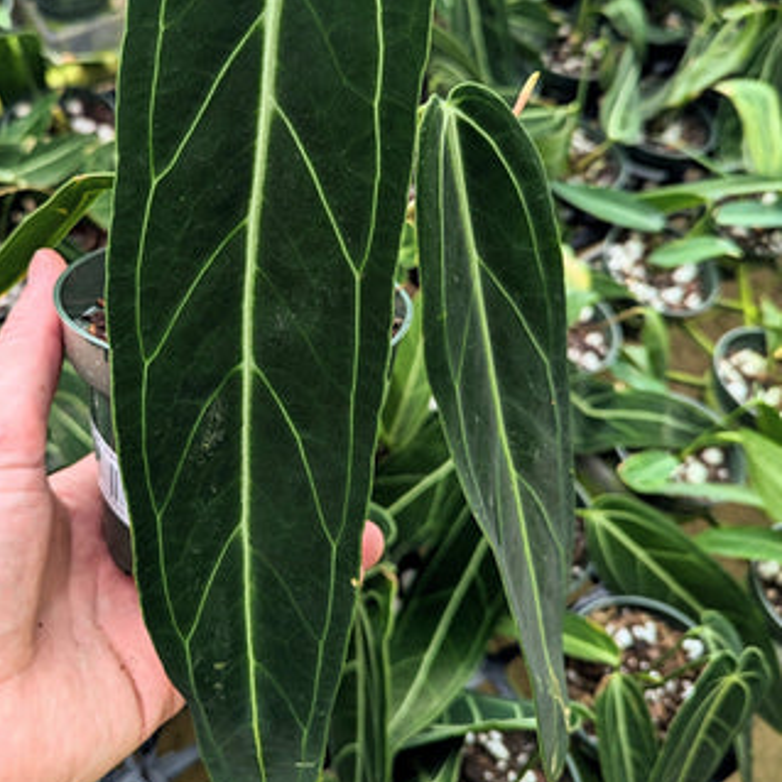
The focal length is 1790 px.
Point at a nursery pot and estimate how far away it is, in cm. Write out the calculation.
Pixel: (96, 373)
Edges: (104, 533), (398, 288)
Size in pixels = sqrt((398 - 104)**2 + (533 - 288)**2) = 383 px
Actual size ~ 11.8 cm
Depth = focal length * actual size / size in pixels = 1790 * 11.8 / 383 = 55.1 cm
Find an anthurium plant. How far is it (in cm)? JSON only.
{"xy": [312, 234], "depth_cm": 42.1}
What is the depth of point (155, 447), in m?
0.426
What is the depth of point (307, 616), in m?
0.438
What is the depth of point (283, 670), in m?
0.441
